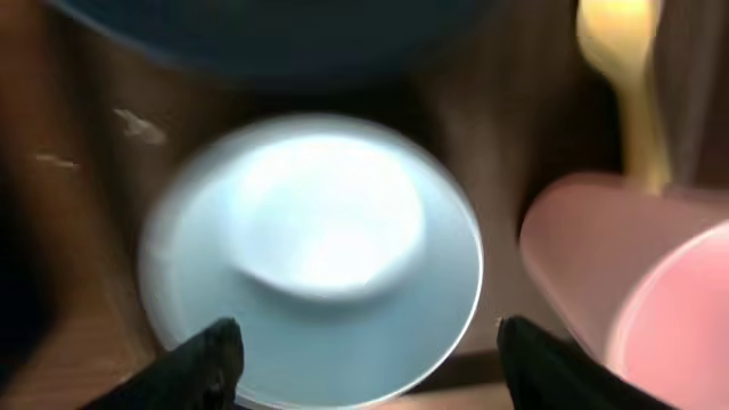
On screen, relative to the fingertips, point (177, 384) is lower.
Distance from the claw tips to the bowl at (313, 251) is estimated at 97 millimeters.
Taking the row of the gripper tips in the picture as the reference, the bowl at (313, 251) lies above it.
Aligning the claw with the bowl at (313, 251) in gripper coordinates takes 26 millimeters to the left and 31 millimeters down.
